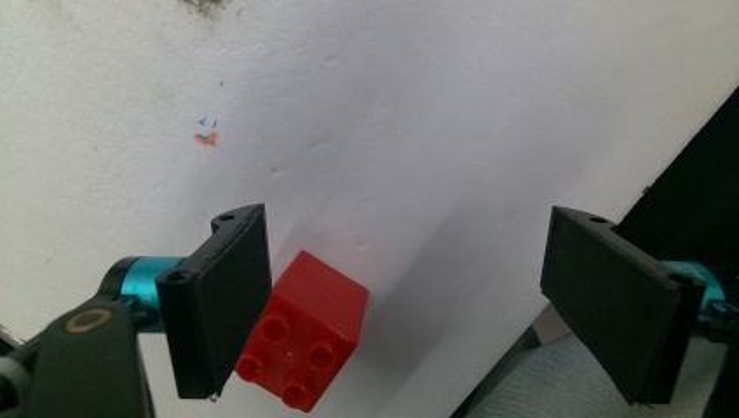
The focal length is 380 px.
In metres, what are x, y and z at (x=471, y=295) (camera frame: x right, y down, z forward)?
(0.039, 0.033, 0.144)

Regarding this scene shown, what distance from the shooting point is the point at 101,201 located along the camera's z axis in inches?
5.94

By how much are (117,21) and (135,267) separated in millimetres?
108

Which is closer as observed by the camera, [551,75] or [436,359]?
[551,75]

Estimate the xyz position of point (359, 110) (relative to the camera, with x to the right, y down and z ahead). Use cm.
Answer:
(-0.3, -3.5, 13.4)

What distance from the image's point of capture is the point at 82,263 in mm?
158

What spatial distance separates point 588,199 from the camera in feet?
0.43

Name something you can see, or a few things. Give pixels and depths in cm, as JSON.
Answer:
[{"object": "white worktop", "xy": [436, 131], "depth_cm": 13.2}, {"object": "red brick", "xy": [304, 340], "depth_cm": 11.3}]

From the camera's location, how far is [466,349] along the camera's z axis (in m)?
0.15

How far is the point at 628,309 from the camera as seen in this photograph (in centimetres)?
7.2

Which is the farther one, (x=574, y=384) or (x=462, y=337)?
(x=574, y=384)

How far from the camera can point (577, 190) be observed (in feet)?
0.43

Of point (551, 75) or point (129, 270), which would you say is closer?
point (129, 270)

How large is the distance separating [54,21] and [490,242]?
0.588 ft

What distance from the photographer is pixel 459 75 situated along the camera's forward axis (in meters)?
0.13

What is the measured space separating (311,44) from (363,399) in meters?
0.14

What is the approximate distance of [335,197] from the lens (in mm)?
141

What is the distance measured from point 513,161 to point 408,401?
105mm
